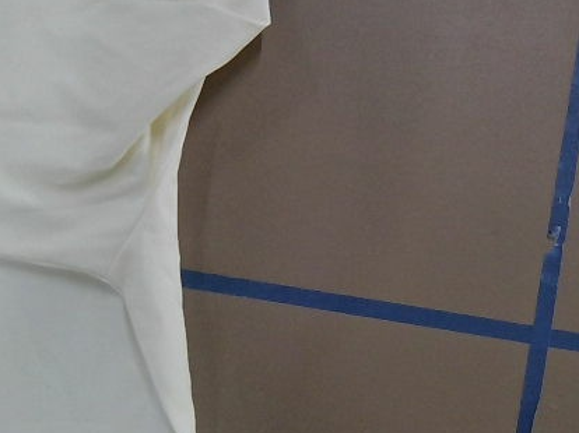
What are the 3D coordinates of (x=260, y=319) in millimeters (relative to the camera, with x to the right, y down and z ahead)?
(-15, 56, 351)

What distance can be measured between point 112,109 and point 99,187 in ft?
0.14

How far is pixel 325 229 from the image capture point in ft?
1.16

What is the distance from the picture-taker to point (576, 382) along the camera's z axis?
1.116ft

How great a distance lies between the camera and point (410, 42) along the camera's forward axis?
356 mm

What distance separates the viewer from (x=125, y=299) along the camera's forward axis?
35.1 cm

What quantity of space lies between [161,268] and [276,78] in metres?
0.12

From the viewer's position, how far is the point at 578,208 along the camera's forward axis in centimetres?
34.6

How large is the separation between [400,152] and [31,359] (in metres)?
0.23

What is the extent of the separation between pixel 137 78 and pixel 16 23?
0.07 m

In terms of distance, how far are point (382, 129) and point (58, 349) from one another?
21.1cm

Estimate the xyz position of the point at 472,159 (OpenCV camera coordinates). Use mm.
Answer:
(100, -31, 350)

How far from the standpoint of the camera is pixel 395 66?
0.36 metres

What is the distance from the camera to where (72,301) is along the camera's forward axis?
0.35 m

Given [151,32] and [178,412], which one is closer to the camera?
[178,412]

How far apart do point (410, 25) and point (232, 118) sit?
110 millimetres

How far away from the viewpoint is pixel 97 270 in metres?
0.35

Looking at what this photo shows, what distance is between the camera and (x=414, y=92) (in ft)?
1.16

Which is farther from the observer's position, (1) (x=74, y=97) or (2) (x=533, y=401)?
(1) (x=74, y=97)

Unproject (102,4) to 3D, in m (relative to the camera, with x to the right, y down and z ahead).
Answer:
(-0.102, -0.116, 0.367)
